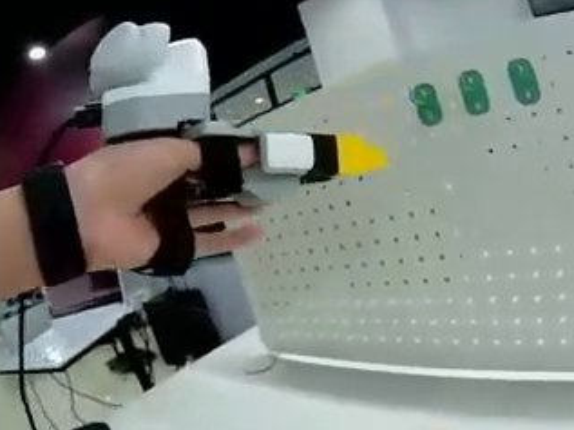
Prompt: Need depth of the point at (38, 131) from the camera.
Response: It's about 73.4 cm away.

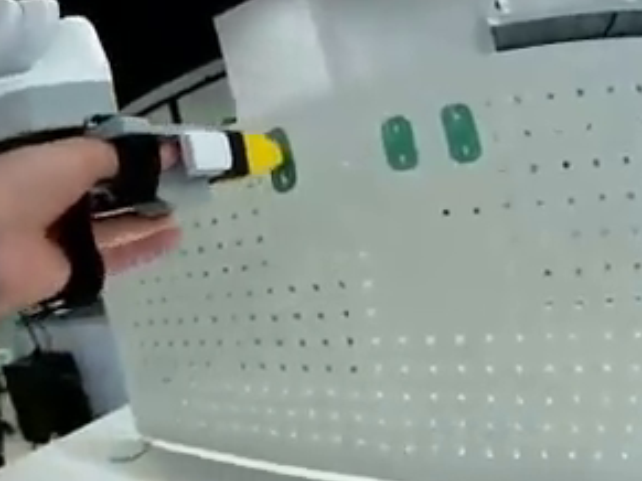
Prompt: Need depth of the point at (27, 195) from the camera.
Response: It's about 15.4 cm away.

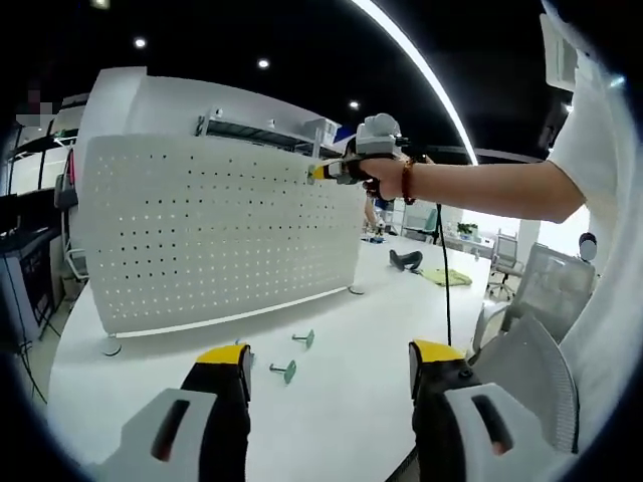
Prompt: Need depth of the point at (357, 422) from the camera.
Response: It's about 21.3 cm away.

